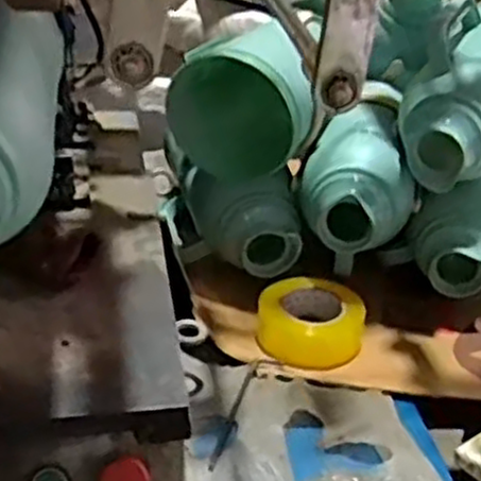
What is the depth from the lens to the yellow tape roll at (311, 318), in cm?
97.1
